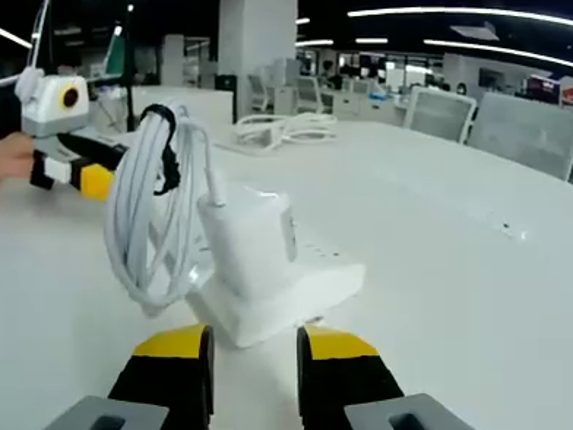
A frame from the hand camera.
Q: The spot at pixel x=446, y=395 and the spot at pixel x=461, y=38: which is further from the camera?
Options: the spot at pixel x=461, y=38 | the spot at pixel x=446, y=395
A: the spot at pixel x=461, y=38
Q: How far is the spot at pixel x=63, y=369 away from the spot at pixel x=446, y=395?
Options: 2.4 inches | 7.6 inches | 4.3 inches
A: 7.6 inches
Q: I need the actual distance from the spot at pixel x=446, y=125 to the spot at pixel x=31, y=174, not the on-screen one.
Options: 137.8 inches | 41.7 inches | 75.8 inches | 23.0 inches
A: 75.8 inches
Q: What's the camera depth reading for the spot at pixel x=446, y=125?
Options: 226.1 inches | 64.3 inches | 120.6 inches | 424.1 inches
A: 64.3 inches
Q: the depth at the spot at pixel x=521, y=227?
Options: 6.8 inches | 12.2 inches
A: 12.2 inches
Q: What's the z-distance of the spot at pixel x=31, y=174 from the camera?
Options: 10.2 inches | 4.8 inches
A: 10.2 inches
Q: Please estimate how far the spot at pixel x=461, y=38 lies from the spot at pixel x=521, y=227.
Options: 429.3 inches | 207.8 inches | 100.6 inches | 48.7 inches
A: 207.8 inches
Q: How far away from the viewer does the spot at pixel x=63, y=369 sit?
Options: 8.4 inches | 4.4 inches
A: 4.4 inches
